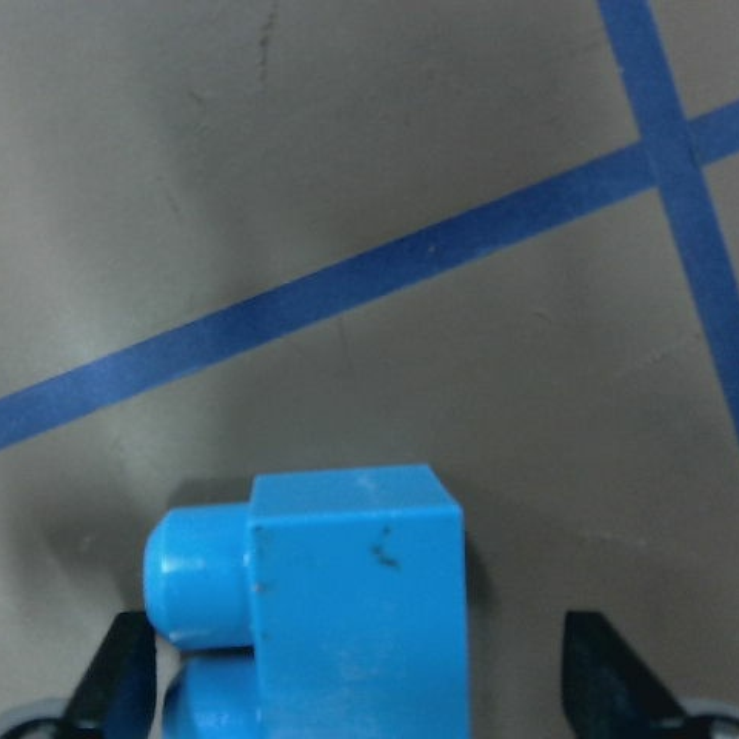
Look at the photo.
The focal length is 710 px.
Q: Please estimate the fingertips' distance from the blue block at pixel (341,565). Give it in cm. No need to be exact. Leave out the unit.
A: 4
